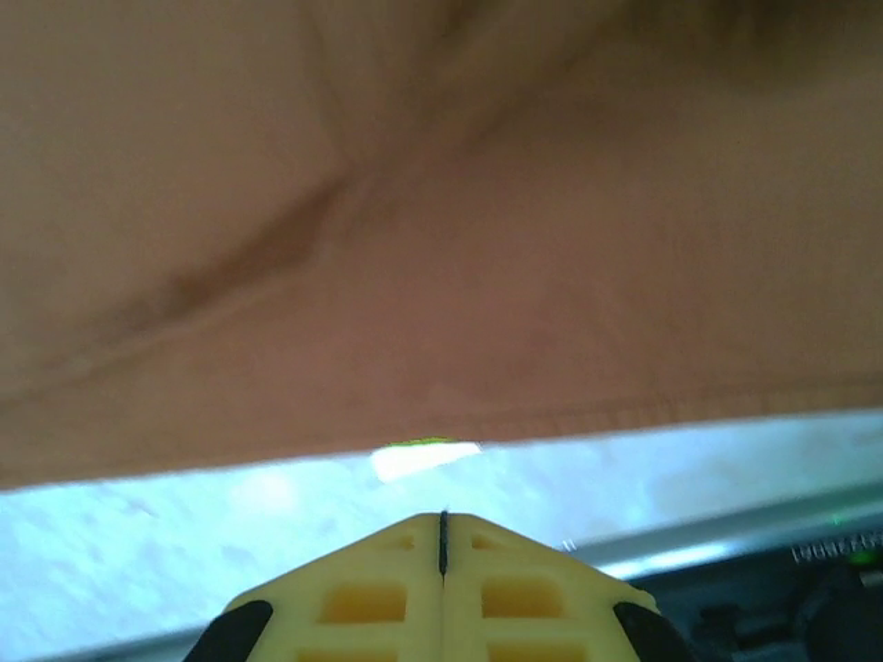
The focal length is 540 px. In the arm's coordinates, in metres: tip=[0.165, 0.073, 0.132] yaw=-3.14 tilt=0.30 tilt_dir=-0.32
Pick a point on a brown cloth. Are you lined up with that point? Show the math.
Brown cloth: at (305, 226)
Where the gripper would land: (536, 317)
Offset right in the picture ~ -0.093 m
Offset up in the picture ~ 0.032 m
Picture right, in the arm's axes = (cos(yaw), sin(yaw)) = (cos(-3.14), sin(-3.14)) = (-1.000, -0.002)
Picture up, in the arm's axes = (-sin(yaw), cos(yaw)) = (0.002, -1.000)
Move = offset right * picture right + offset up * picture up = -0.093 * (-1.000, -0.002) + 0.032 * (0.002, -1.000) = (0.093, -0.032) m
Target = tip + move = (0.165, 0.073) + (0.093, -0.032) = (0.258, 0.041) m
Length of the move = sqrt(0.093**2 + (-0.032)**2) = 0.098 m
Lined up (within 0.02 m)? 0.098 >= 0.02, so no
